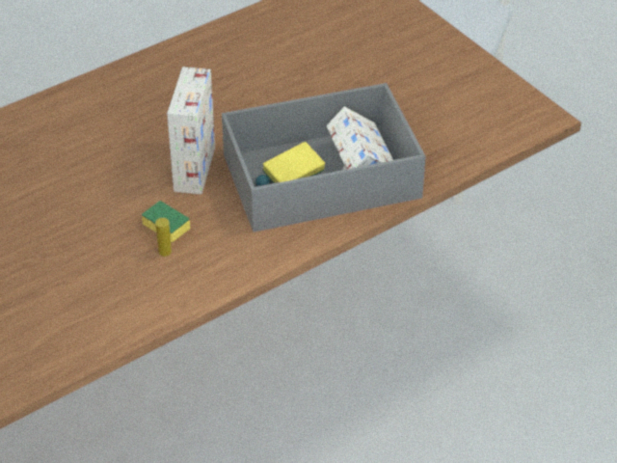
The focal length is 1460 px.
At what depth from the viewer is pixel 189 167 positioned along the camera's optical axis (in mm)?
3123

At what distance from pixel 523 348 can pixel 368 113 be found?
94.7cm

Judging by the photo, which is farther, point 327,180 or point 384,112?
point 384,112

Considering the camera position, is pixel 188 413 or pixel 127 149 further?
pixel 188 413

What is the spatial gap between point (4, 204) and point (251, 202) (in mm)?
549

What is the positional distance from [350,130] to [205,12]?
1.964 metres

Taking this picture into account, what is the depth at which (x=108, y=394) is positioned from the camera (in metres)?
3.788

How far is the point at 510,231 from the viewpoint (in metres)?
4.226

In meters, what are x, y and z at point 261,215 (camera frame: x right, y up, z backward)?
(-0.098, 0.033, -3.063)

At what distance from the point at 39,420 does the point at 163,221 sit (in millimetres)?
975

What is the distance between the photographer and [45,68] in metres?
4.775

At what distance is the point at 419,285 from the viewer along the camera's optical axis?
4070mm

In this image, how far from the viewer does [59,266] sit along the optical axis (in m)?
3.015

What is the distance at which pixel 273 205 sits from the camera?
305.3cm

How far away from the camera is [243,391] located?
3798mm

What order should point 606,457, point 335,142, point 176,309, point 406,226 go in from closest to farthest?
point 176,309
point 335,142
point 606,457
point 406,226

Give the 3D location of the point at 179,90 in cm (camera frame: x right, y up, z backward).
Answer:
(-27.2, 29.8, -308.0)

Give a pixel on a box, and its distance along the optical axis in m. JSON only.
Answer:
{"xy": [191, 130], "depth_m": 3.050}
